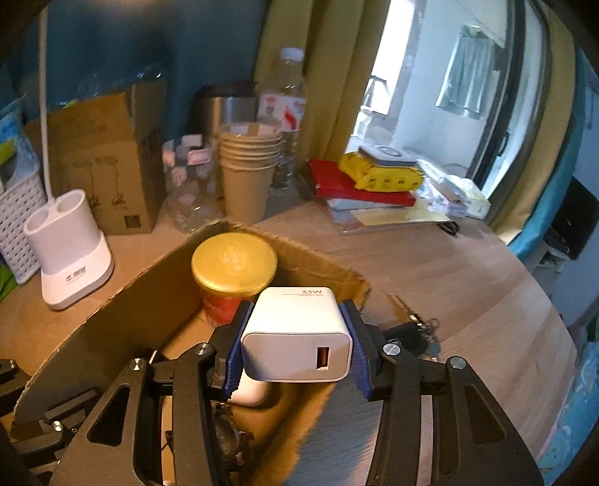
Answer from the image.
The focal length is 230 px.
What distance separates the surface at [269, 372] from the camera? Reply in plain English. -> The distance from the camera to the surface at [269, 372] is 3.5 in.
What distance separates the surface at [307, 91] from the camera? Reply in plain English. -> The distance from the camera to the surface at [307, 91] is 11.6 in.
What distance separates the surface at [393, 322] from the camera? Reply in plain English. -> The distance from the camera to the surface at [393, 322] is 8.1 in.
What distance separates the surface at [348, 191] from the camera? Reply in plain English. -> The distance from the camera to the surface at [348, 191] is 12.8 in.
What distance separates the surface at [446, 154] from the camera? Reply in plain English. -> The distance from the camera to the surface at [446, 154] is 71.7 in.
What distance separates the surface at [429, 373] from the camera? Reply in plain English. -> The distance from the camera to the surface at [429, 373] is 2.5 in.
